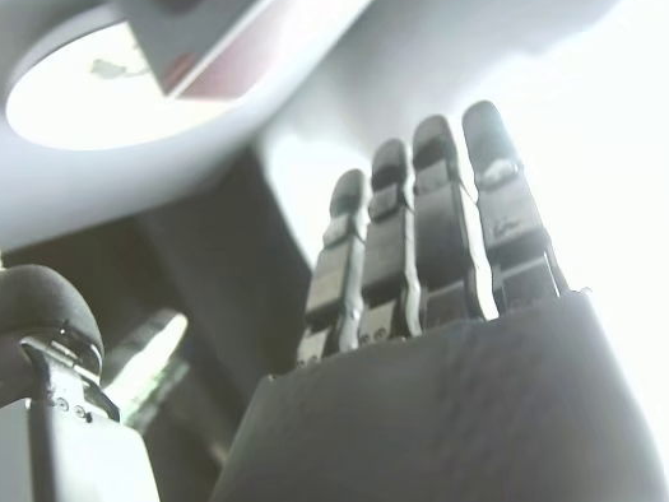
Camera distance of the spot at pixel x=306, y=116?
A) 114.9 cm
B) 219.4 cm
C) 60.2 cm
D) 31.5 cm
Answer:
C
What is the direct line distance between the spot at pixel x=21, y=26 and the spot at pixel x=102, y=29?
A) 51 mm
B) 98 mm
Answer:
A
